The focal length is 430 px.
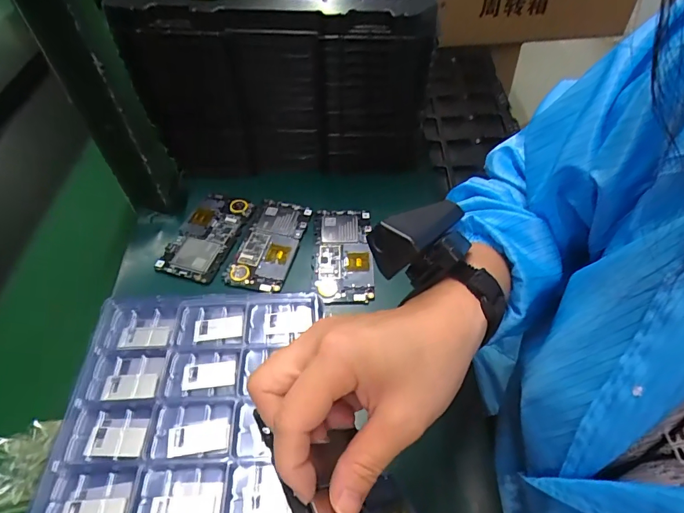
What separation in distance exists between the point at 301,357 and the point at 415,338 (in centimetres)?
5.6

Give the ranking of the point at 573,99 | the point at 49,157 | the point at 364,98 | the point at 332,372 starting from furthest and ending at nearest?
the point at 49,157 → the point at 364,98 → the point at 573,99 → the point at 332,372

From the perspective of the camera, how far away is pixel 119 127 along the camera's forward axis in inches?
15.79

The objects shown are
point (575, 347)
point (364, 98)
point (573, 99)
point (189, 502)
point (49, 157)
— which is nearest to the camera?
point (575, 347)

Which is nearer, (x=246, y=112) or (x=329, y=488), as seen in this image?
(x=329, y=488)

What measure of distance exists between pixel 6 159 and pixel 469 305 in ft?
2.699

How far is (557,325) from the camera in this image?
259 millimetres

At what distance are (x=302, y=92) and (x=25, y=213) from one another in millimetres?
688

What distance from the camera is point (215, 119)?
0.503m

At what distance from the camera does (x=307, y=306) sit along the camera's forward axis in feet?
1.356

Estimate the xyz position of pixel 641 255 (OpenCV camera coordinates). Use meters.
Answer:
(0.149, -0.001, 0.212)

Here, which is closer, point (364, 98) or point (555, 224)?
point (555, 224)

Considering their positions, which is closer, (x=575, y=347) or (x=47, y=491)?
(x=575, y=347)

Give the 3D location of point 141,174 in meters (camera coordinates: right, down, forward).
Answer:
(-0.212, -0.087, 0.450)

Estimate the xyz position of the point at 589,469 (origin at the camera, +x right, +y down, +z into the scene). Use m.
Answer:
(0.130, 0.112, 0.225)

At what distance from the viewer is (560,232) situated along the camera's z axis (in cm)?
29.1

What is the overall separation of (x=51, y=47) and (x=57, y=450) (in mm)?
318

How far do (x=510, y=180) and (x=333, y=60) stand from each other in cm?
22.5

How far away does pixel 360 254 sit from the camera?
1.535 ft

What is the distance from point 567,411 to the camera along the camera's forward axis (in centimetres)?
23.9

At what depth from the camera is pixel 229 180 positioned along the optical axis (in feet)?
1.900

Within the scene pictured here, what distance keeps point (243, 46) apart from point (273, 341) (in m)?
0.301

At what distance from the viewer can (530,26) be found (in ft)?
3.832
